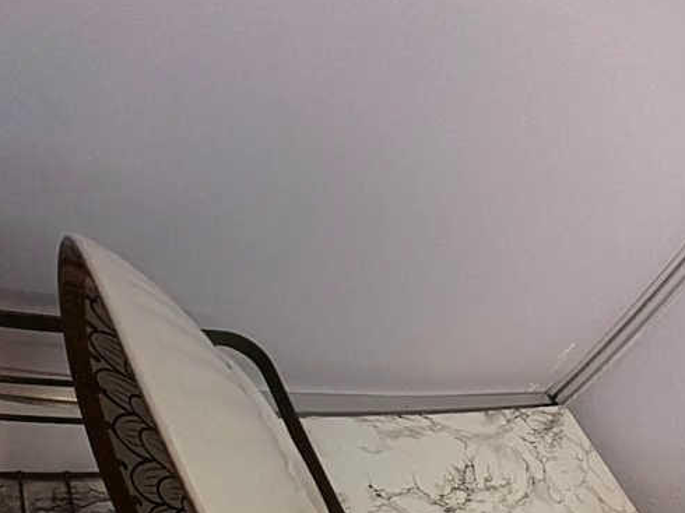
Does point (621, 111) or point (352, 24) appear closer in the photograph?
point (352, 24)

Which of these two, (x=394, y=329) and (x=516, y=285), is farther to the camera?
(x=516, y=285)

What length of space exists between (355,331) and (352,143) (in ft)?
0.59

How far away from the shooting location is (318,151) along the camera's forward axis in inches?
10.77

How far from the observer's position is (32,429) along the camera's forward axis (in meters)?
0.24

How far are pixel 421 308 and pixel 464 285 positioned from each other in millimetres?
45

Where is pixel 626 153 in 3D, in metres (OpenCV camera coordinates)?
(0.267, -0.102, 0.385)

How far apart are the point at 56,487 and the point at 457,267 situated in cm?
34.4

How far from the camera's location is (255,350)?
250mm

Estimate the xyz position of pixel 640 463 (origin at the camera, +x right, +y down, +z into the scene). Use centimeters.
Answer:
(46.3, 31.2, 58.0)

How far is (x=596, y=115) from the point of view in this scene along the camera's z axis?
33.8 centimetres

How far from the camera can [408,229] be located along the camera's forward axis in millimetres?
344

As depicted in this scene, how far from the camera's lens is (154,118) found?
0.22 meters

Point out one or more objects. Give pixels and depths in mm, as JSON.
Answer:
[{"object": "plate", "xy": [206, 464], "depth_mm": 59}]

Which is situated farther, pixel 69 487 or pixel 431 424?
pixel 431 424

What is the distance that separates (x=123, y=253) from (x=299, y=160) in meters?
0.12

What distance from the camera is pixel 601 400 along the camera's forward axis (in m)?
0.67

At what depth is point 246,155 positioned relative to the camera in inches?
10.14
